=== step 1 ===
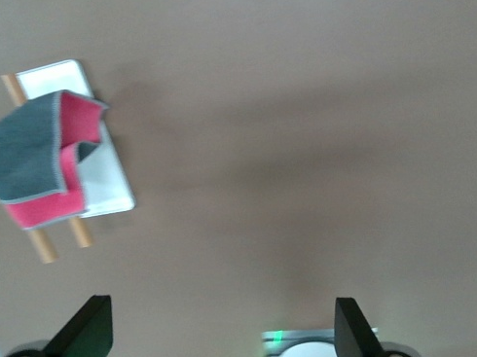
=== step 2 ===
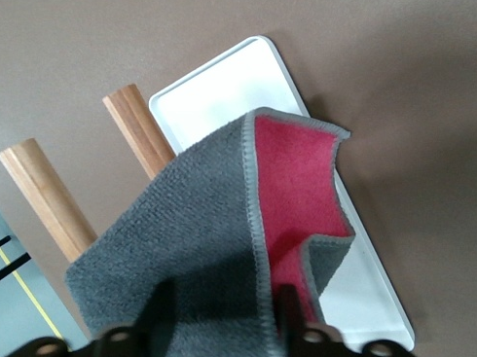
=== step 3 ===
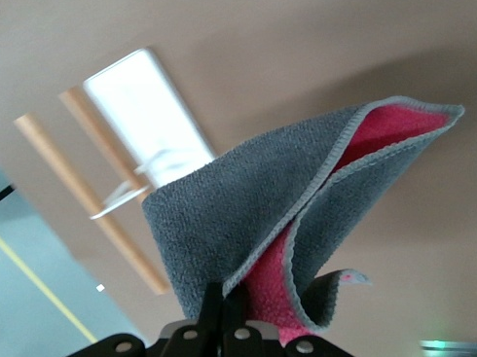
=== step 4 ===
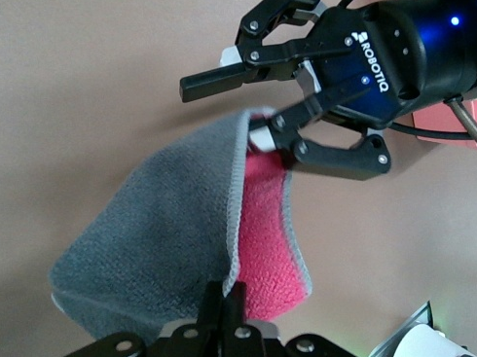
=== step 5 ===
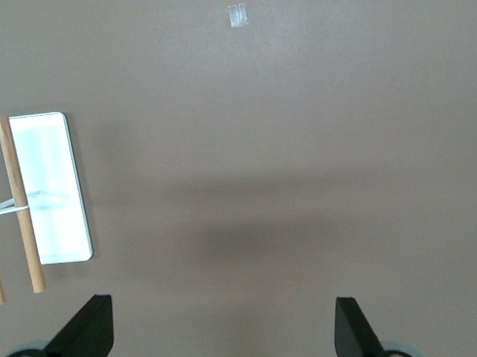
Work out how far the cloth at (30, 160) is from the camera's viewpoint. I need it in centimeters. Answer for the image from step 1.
Around 46.0 cm

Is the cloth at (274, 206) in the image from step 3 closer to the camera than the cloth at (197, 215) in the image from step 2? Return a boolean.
False

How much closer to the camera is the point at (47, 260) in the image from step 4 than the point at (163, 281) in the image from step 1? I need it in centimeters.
34.2 cm

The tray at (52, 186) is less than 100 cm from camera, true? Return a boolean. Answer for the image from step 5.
True

